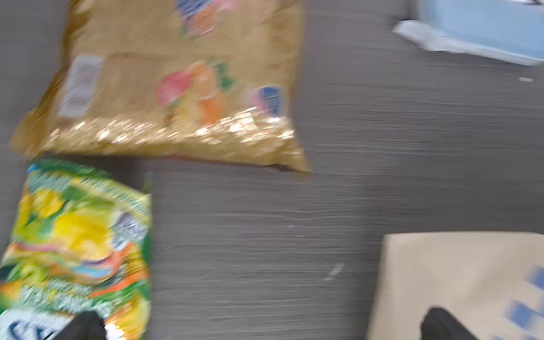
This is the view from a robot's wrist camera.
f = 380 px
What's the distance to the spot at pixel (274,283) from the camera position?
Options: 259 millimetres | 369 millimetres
369 millimetres
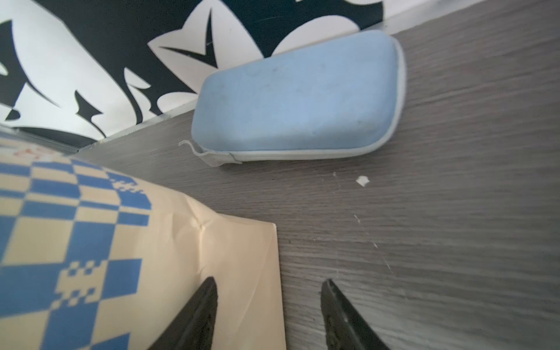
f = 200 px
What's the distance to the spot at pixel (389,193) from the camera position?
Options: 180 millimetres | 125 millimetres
125 millimetres
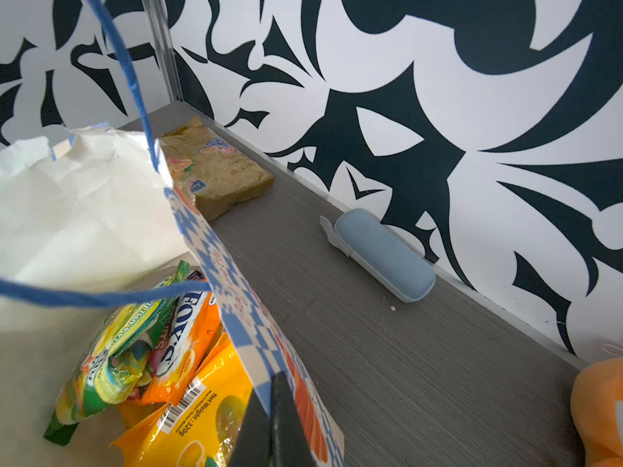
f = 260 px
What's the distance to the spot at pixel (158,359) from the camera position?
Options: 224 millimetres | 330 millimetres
224 millimetres
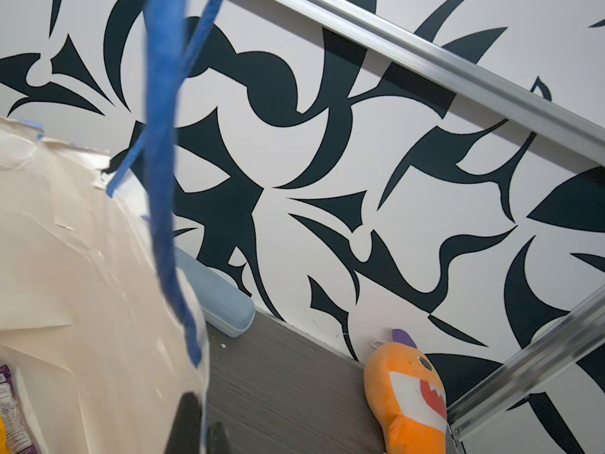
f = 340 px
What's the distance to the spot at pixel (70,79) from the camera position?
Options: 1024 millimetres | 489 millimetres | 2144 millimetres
489 millimetres
